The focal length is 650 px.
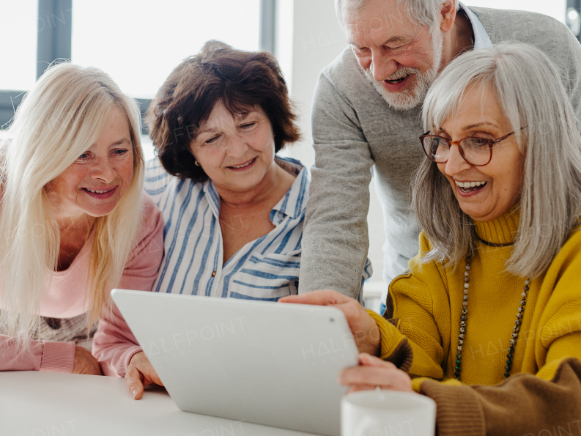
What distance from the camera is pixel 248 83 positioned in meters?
1.51

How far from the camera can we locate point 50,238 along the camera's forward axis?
1.44 meters

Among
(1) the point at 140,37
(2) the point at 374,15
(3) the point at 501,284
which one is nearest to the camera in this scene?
(3) the point at 501,284

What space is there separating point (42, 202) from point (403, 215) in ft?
2.86

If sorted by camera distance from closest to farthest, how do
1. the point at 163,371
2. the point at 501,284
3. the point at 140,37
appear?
the point at 163,371 < the point at 501,284 < the point at 140,37

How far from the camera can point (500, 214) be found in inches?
43.7

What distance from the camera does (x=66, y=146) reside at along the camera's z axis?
136 cm

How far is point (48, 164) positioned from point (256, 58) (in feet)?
1.78

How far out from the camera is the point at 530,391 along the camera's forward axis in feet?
2.57

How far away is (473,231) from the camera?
1154 mm

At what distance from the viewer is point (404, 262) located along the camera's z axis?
175 cm

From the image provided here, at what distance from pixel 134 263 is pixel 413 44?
31.0 inches

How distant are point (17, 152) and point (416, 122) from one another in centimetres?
91

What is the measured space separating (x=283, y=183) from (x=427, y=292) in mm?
612

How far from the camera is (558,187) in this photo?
102cm

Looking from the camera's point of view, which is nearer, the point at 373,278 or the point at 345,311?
the point at 345,311

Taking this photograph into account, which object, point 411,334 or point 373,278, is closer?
point 411,334

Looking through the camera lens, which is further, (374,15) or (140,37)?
(140,37)

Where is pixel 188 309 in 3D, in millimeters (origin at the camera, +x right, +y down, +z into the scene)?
(-125, 112, 797)

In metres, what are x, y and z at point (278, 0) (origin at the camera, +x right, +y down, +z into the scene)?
(-0.07, -1.25, 3.66)

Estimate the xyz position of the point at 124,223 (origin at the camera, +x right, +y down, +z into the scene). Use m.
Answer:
(-0.37, 0.01, 1.44)

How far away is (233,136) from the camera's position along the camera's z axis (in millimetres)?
1499

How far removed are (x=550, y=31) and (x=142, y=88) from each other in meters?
2.48
